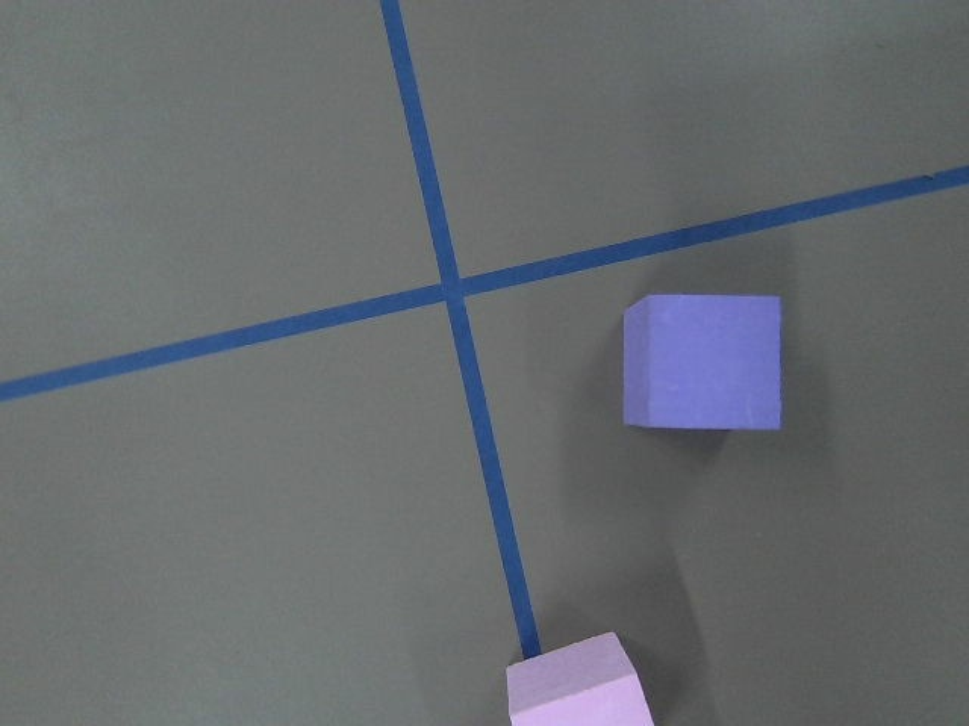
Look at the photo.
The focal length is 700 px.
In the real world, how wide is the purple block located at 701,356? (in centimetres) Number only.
7.5
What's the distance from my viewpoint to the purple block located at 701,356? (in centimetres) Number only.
31.1
